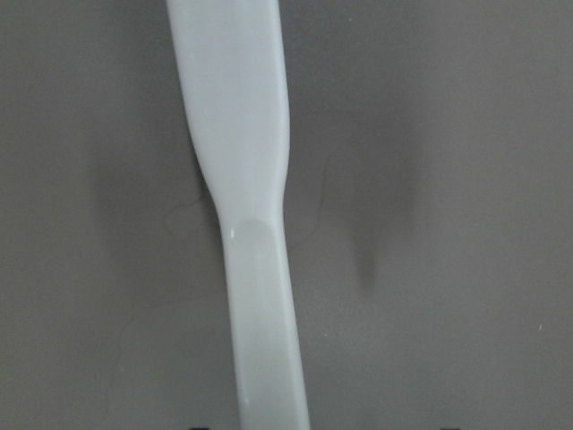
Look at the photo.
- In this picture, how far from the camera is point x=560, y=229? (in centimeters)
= 22.2
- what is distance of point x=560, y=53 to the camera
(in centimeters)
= 20.7
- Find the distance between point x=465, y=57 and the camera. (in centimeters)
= 20.5
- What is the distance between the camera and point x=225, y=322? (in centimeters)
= 21.9
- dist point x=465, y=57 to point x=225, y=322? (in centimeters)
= 18.1
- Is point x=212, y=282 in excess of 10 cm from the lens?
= yes
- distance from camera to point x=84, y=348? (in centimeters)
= 21.6
